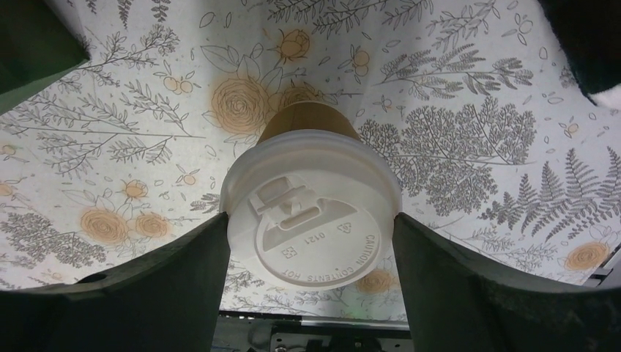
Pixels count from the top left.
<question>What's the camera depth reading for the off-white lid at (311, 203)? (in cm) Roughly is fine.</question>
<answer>Close to 13 centimeters.</answer>
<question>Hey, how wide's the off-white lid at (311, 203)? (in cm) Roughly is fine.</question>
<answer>8 centimeters or so.</answer>
